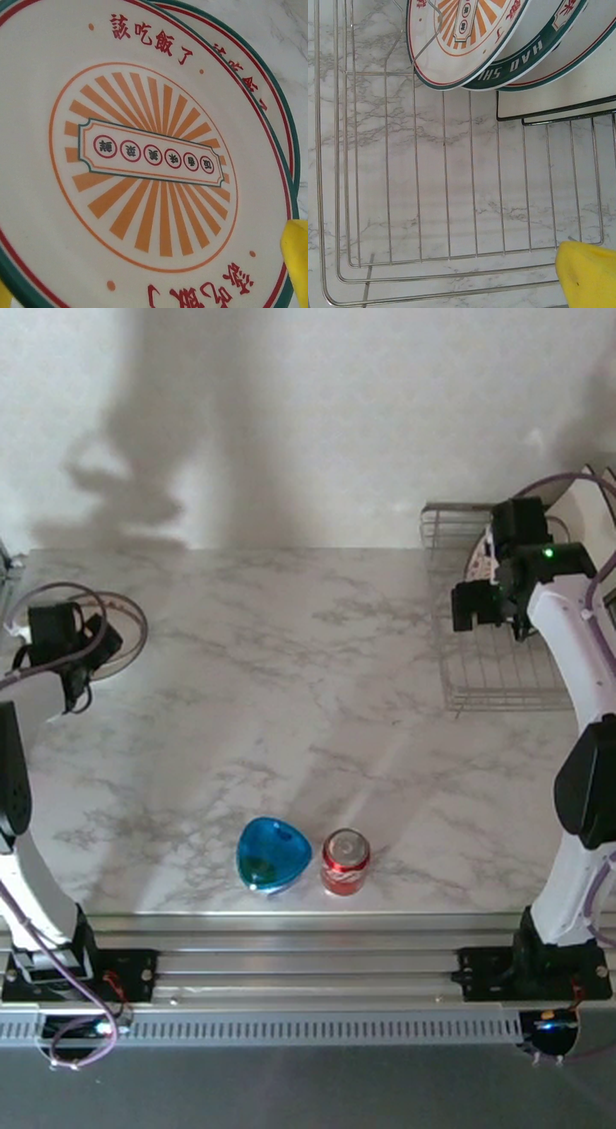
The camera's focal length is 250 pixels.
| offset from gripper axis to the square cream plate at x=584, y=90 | right by 125 millimetres; up by 35 millimetres |
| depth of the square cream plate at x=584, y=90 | 205 millimetres |
